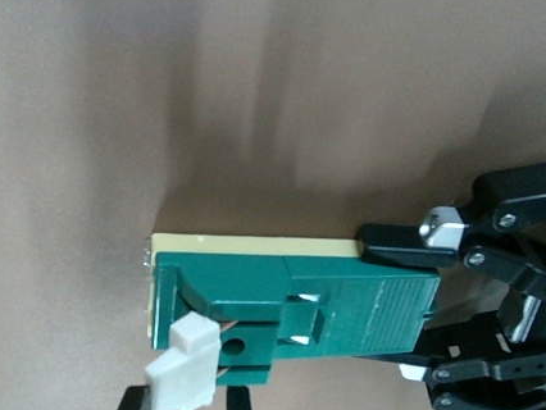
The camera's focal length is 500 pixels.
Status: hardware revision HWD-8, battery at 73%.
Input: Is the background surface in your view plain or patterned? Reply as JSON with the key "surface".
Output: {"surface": "plain"}
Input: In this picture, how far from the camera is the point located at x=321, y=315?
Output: Roughly 20.1 cm.
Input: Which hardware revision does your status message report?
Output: The hardware revision is HWD-8.
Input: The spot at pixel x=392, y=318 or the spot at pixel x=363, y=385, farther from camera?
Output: The spot at pixel x=363, y=385.
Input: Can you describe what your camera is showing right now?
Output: A green and cream plastic device with a white piece at its lower left sits against a plain brownish-grey surface, with black mechanical gripper parts on the right touching it.
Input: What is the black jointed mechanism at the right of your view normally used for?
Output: It is normally used for gripping and holding objects.
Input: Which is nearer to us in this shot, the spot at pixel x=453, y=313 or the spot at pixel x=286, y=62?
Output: The spot at pixel x=286, y=62.
